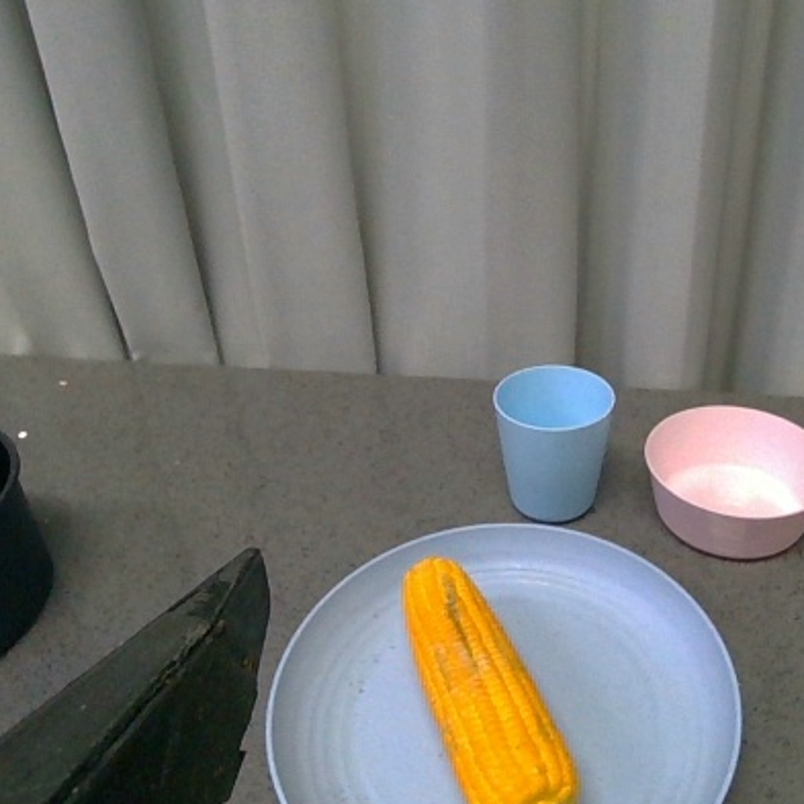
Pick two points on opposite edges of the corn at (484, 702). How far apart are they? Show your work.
Actual size ≈ 4.5 cm
Edge pixels: (438, 723), (532, 681)
Size in pixels = √((532 - 438)² + (723 - 681)²) = 103 px
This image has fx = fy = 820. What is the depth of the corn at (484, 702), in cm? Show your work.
Depth = focal length × actual size / size in pixels = 820 × 4.5 / 103 = 35.8 cm
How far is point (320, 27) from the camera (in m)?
0.56
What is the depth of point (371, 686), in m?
0.42
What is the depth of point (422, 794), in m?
0.37
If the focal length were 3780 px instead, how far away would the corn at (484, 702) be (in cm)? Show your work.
Depth = focal length × actual size / size in pixels = 3780 × 4.5 / 103 = 165.1 cm
